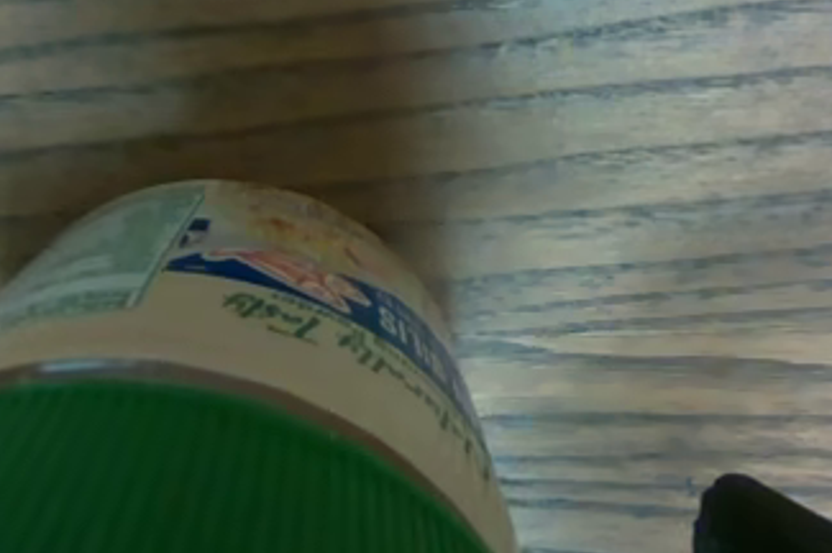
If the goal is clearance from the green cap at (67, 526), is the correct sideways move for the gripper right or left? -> Right
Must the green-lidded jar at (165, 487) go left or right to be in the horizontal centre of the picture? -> Right
